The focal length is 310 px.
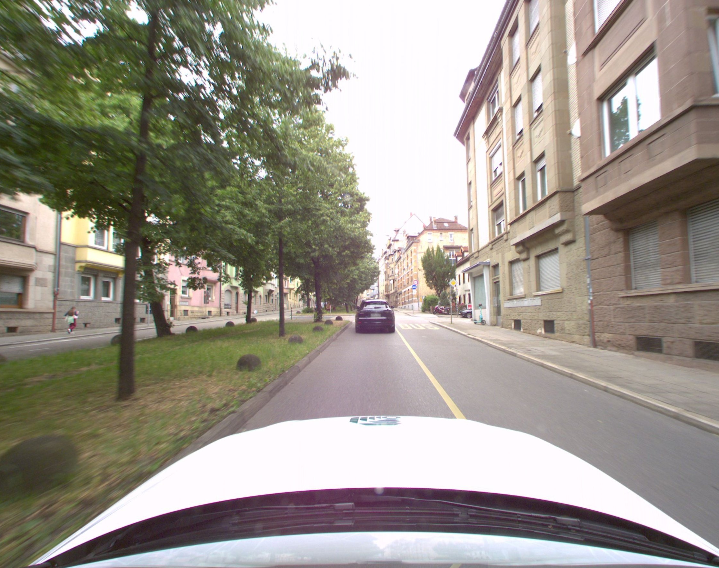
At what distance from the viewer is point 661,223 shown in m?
6.93

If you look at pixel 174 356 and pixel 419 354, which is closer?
pixel 174 356

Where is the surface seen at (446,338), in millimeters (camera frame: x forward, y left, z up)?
(12868, -3669, -2255)

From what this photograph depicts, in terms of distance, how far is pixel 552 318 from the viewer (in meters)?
11.5

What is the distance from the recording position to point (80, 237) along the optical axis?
2013cm

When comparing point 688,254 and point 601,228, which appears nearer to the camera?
point 688,254

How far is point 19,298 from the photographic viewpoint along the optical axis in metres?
18.5

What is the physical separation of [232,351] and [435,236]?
162 feet

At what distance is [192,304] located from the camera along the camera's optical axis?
31.9m

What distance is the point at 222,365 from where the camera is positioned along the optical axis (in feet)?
21.2

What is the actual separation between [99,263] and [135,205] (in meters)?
20.7

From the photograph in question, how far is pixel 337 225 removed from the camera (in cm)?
1256

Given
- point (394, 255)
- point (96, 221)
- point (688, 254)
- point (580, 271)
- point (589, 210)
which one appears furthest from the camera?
point (394, 255)

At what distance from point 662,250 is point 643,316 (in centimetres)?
163

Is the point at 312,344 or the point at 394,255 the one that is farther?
the point at 394,255

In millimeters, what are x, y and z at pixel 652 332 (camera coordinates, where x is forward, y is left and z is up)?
(7123, -6947, -1132)

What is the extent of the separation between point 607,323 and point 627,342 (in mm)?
867

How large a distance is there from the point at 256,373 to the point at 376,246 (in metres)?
13.0

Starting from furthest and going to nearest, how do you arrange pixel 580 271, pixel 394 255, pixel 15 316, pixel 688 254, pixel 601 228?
pixel 394 255 > pixel 15 316 > pixel 580 271 > pixel 601 228 > pixel 688 254

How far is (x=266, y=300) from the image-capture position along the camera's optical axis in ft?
177

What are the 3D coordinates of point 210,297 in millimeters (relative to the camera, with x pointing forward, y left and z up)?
(35771, 16659, -1596)

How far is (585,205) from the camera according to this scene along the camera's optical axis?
8308mm

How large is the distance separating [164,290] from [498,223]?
16237mm
